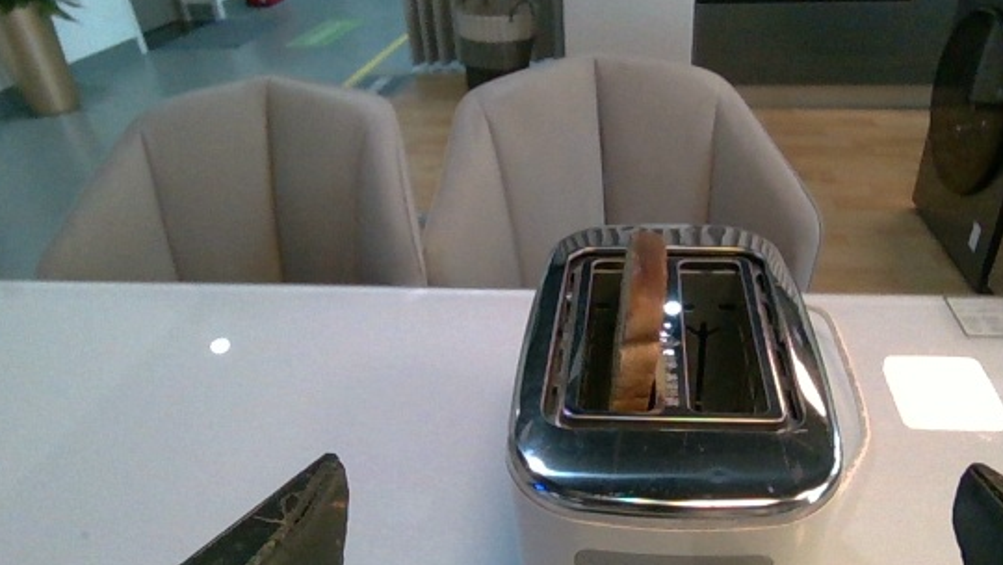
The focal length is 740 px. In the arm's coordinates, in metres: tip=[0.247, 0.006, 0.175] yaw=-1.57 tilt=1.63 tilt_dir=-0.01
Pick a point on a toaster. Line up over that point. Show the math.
Toaster: pixel (675, 499)
Spot straight below the gripper: below the picture
Gap right in the picture: about 0.023 m
Gap up in the picture: about 0.156 m
Picture right, in the arm's axes = (cos(yaw), sin(yaw)) = (cos(-1.57), sin(-1.57)) = (0.001, -1.000)
Picture up, in the arm's axes = (-sin(yaw), cos(yaw)) = (1.000, 0.001)
Move = gap right * picture right + gap up * picture up = 0.023 * (0.001, -1.000) + 0.156 * (1.000, 0.001) = (0.156, -0.023) m
Goal = tip + move = (0.247, 0.006) + (0.156, -0.023) = (0.403, -0.017) m
Length of the move = sqrt(0.156^2 + (-0.023)^2) = 0.158 m
Already lined up (within 0.02 m)? 0.158 >= 0.02, so no
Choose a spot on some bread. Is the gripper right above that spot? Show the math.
Bread: pixel (643, 320)
Spot straight below the gripper: below the picture
Gap right in the picture: about 0.017 m
Gap up in the picture: about 0.245 m
Picture right, in the arm's axes = (cos(yaw), sin(yaw)) = (cos(-1.57), sin(-1.57)) = (0.001, -1.000)
Picture up, in the arm's axes = (-sin(yaw), cos(yaw)) = (1.000, 0.001)
Move = gap right * picture right + gap up * picture up = 0.017 * (0.001, -1.000) + 0.245 * (1.000, 0.001) = (0.245, -0.017) m
Goal = tip + move = (0.247, 0.006) + (0.245, -0.017) = (0.492, -0.011) m
Length of the move = sqrt(0.245^2 + (-0.017)^2) = 0.246 m
Lined up (within 0.02 m)? 0.246 >= 0.02, so no
